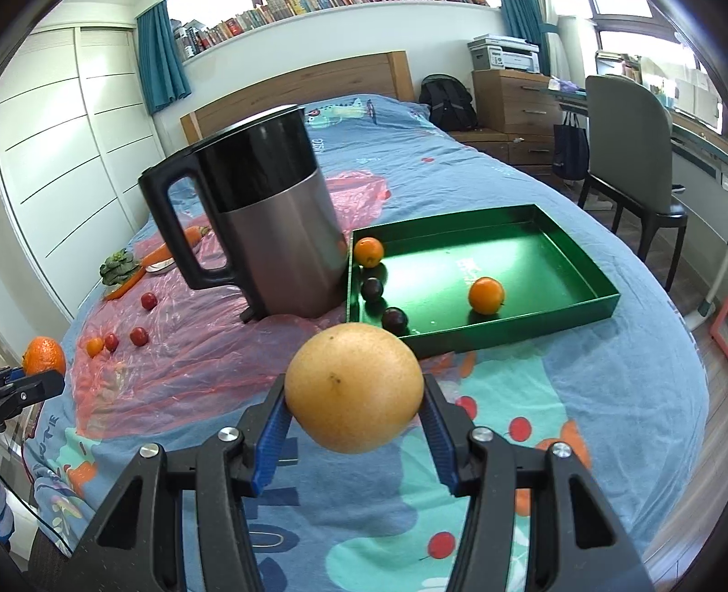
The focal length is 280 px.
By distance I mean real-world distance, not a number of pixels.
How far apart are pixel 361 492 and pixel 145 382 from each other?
32.6 cm

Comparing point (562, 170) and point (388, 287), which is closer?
point (388, 287)

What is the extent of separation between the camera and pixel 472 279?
12.67 inches

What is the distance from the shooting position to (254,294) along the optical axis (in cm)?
32.0

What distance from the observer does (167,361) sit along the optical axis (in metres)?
0.32

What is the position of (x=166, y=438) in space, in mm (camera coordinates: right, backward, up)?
(-216, -224, -155)

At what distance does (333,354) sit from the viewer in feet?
0.30

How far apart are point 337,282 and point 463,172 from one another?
1.588 ft

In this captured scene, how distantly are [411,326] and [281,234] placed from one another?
0.531 feet

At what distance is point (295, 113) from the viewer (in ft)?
0.76

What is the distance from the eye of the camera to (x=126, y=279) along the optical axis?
55.2 centimetres

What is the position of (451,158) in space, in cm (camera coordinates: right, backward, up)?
(26.0, -73.6, 40.6)

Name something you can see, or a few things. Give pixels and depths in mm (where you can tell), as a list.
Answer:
- pale yellow grapefruit [355, 391]: 84 mm
- chair [633, 150]
- green tray [569, 314]: 222 mm

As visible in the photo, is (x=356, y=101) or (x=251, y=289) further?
(x=356, y=101)

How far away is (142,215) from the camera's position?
1.30 metres

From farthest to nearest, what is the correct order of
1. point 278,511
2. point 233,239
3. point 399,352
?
point 233,239 → point 278,511 → point 399,352

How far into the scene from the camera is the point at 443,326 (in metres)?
0.28

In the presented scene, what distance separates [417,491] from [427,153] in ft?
2.93
